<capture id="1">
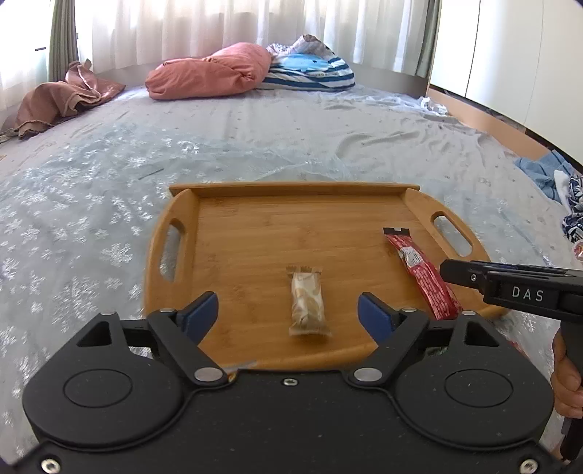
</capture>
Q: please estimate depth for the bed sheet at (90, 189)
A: 34.6 centimeters
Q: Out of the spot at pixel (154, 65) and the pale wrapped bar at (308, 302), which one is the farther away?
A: the spot at pixel (154, 65)
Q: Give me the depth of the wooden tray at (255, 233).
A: 30.6 centimeters
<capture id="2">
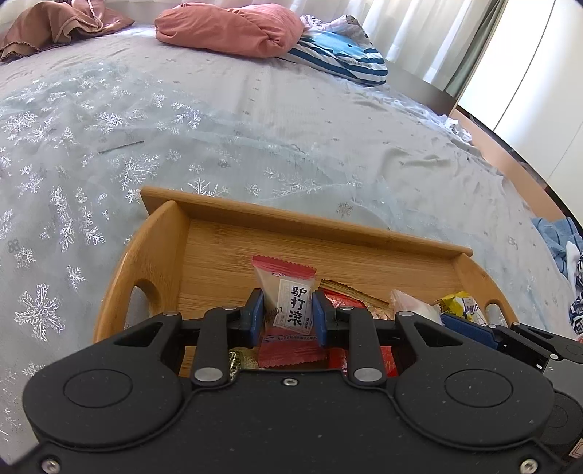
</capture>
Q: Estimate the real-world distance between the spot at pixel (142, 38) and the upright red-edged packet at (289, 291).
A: 104.1 centimeters
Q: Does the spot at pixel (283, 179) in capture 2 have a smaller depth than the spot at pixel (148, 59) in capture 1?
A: yes
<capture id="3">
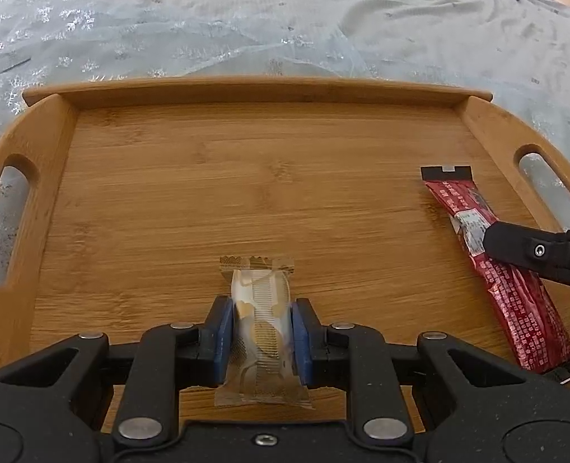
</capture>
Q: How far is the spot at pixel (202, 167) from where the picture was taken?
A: 23.9 centimeters
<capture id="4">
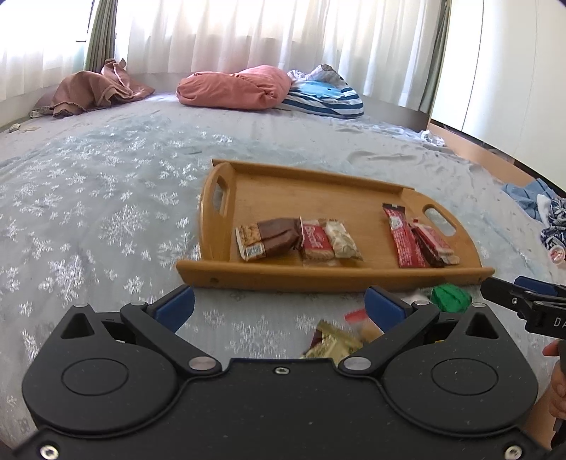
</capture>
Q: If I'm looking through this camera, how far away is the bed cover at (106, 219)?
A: 26.0 centimeters
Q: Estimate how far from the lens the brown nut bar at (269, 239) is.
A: 26.1 centimeters
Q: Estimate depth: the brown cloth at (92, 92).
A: 86.8 centimeters
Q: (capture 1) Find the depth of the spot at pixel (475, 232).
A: 36.0 centimeters
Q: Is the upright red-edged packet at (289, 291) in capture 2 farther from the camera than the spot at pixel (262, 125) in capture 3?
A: no
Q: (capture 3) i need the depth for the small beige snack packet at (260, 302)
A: 15.2 centimeters
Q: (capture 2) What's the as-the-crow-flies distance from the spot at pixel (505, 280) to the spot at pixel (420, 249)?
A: 22.1 centimeters
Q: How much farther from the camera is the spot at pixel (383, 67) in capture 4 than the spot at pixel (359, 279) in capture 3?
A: 129.2 centimeters
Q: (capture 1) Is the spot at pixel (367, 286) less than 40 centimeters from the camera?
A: yes
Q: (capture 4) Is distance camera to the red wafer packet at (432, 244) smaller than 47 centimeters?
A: yes
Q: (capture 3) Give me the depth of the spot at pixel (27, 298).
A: 16.4 centimeters
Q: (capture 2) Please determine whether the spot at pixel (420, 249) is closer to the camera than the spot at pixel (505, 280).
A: yes
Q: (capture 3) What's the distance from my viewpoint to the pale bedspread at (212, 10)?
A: 43.3 centimeters
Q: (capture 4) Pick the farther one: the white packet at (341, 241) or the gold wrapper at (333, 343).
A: the white packet
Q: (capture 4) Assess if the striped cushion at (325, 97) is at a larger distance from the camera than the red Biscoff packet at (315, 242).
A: yes
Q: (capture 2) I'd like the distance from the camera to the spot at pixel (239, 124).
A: 34.2 centimeters
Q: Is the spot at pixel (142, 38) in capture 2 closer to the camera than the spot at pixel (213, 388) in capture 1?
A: no
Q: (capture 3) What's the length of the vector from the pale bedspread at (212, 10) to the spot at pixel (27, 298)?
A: 39.6 centimeters
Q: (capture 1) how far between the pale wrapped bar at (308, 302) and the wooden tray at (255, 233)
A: 11.7 centimeters
